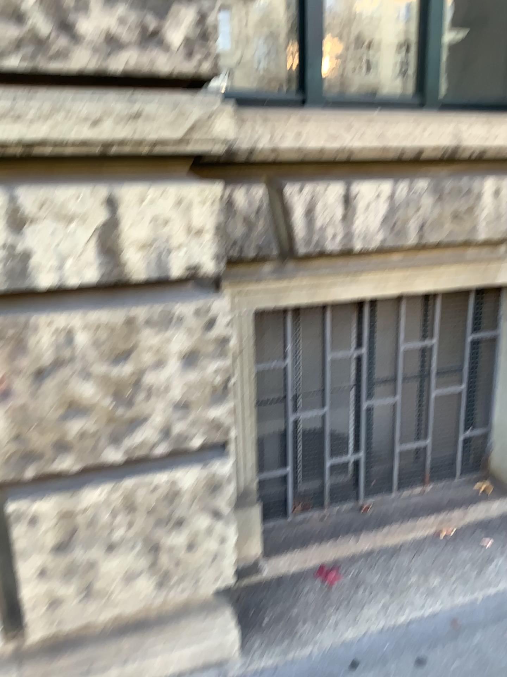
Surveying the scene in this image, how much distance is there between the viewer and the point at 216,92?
1928mm

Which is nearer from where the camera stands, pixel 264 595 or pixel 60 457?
pixel 60 457

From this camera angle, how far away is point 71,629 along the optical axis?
1.69 meters

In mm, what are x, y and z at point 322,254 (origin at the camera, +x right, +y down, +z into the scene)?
(254, -281, 2043)

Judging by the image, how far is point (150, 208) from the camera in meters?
1.45

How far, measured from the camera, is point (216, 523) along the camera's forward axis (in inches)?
69.4

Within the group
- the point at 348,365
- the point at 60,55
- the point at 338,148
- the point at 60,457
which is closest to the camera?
the point at 60,55

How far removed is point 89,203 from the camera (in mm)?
1400

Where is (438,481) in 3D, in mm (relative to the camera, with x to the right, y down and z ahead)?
(911, 735, 2748)

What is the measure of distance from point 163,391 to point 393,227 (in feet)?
3.51

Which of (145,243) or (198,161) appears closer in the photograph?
(145,243)

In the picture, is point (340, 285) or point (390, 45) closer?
point (340, 285)

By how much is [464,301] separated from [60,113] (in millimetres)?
1892

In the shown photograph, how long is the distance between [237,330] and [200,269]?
0.44 metres

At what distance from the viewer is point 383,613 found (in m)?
2.07

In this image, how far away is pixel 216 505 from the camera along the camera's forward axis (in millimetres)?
1757

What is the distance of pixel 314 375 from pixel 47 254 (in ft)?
4.13

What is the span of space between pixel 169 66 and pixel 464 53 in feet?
7.87

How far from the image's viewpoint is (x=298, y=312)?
2.23 m

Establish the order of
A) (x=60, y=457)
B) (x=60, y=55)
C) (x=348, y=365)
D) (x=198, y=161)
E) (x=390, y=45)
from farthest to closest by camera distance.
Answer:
1. (x=390, y=45)
2. (x=348, y=365)
3. (x=198, y=161)
4. (x=60, y=457)
5. (x=60, y=55)

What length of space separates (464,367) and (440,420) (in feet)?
0.90

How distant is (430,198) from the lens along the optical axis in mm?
2092

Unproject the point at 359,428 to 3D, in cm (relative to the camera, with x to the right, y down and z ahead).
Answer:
(48, 43, 250)
